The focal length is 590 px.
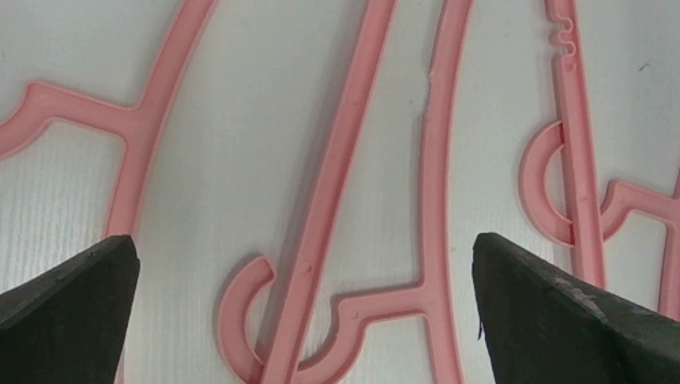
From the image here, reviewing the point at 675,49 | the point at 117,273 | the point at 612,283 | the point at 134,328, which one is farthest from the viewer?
the point at 675,49

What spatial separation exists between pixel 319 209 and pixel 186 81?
0.315 ft

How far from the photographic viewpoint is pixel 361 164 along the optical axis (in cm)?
32.5

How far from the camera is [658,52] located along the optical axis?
391 millimetres

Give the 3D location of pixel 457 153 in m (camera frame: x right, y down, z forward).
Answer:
(0.067, -0.023, 0.343)

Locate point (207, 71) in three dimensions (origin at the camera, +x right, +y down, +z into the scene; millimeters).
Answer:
(-69, -63, 301)

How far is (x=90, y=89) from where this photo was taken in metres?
0.283

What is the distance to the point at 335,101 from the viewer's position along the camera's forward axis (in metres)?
0.321

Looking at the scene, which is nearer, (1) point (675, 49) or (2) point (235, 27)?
(2) point (235, 27)

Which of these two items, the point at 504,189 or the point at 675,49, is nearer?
the point at 504,189

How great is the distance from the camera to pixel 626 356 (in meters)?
0.079

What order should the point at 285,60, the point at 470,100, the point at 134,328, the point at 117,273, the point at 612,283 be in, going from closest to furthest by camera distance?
the point at 117,273 < the point at 134,328 < the point at 285,60 < the point at 470,100 < the point at 612,283

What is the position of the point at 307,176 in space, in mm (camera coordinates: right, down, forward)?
(-18, -9, 315)

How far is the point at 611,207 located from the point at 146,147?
0.910ft

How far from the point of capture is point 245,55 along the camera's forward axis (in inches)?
12.10

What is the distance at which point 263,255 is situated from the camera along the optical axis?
305 mm

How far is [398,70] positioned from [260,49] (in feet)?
0.259

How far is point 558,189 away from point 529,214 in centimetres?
2.5

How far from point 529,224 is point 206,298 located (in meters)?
0.193

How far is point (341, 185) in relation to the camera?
318 mm

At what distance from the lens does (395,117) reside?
0.332 metres

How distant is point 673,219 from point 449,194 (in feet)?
0.521

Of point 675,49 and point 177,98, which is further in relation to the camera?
point 675,49
